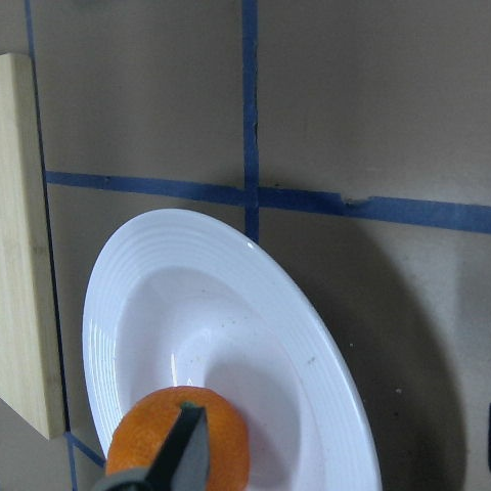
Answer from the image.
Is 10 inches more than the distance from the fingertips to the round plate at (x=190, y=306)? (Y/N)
Y
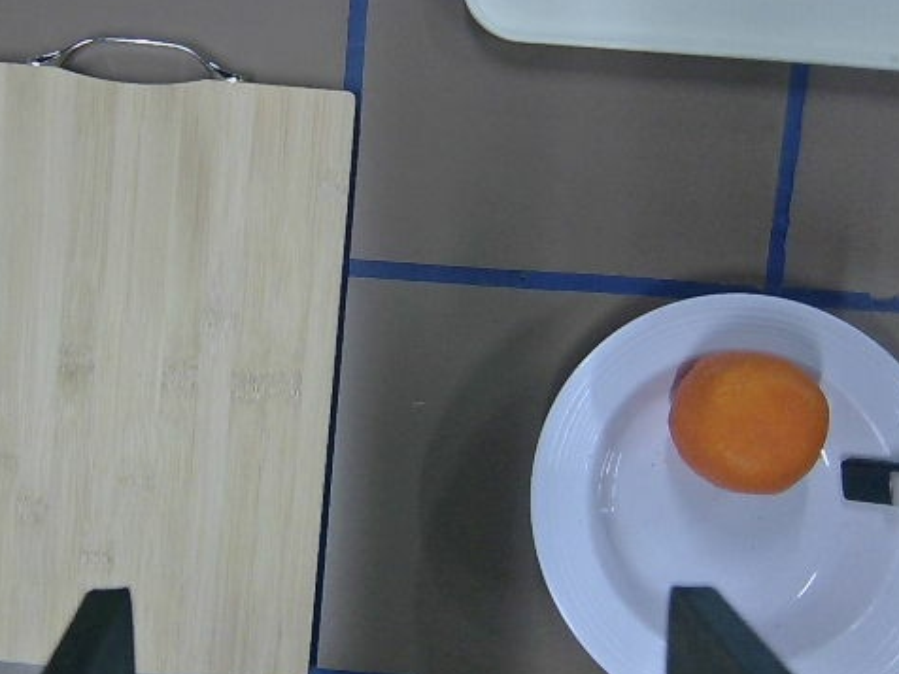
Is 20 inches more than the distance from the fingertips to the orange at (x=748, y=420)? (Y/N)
Y
